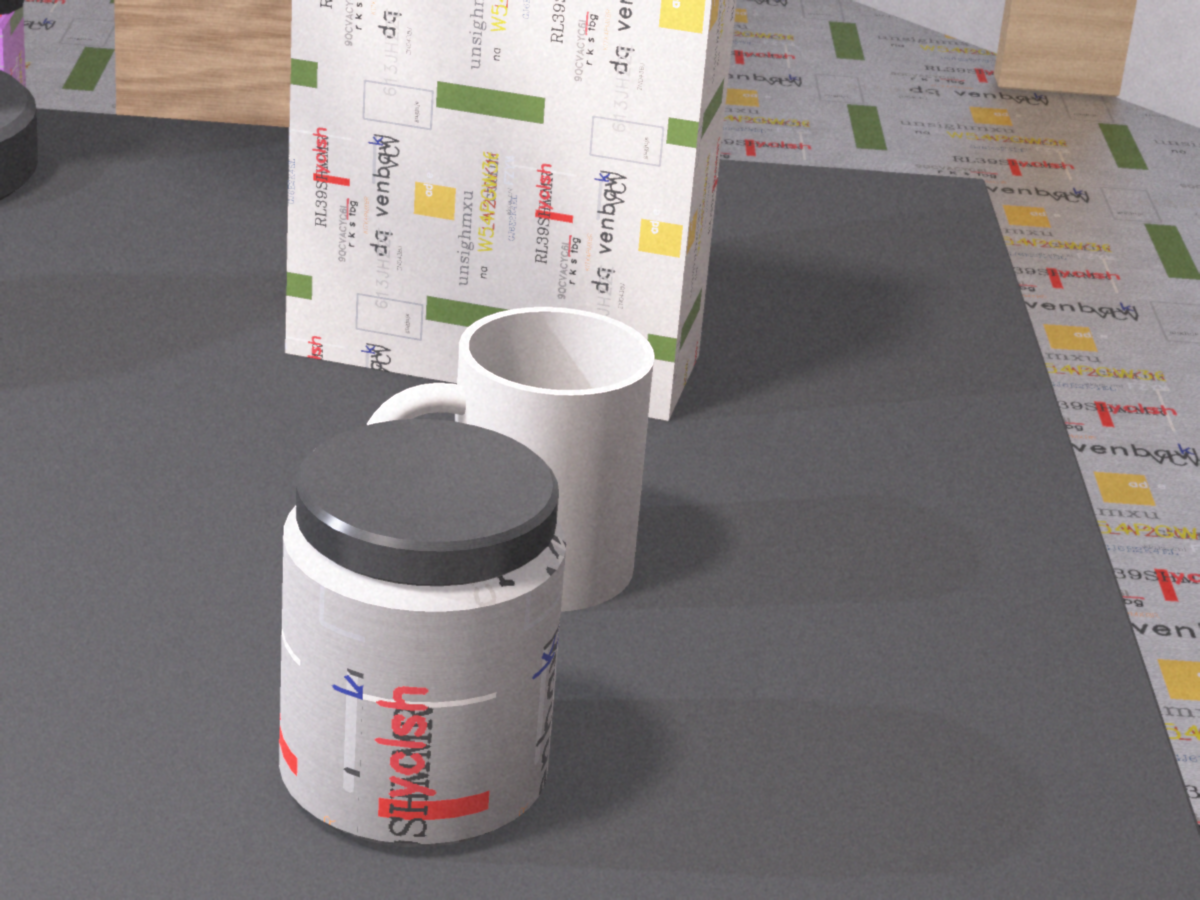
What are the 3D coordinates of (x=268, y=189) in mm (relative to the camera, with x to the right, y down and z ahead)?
(-158, -124, 1199)

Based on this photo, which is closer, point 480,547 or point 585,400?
point 480,547

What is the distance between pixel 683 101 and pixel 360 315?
0.554 feet

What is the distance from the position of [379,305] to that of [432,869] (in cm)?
33.1

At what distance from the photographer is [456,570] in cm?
71.6

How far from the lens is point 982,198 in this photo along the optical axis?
1.26 metres

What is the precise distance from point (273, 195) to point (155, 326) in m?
0.15

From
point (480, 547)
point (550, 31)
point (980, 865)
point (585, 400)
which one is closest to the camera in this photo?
point (480, 547)

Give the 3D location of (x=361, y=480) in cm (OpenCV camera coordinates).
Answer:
(-7.0, 0.9, 74.0)

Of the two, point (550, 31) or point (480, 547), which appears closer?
point (480, 547)

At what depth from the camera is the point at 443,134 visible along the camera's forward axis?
3.235 ft

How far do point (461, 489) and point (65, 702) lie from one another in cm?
16.9

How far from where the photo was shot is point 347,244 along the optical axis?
101.8 cm

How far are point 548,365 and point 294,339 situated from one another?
17.0cm

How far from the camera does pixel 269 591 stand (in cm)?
88.6

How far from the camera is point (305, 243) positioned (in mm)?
1022

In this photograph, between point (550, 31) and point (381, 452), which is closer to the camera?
point (381, 452)

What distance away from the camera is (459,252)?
1008mm

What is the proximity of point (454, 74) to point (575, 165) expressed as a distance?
5.8 cm

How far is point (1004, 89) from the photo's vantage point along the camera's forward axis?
354.8 centimetres

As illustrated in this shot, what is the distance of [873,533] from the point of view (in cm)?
95.5

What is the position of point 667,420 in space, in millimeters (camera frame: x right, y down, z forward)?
(27, -12, 1021)

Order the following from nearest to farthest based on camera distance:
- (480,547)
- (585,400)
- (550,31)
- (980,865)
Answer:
(480,547) → (980,865) → (585,400) → (550,31)
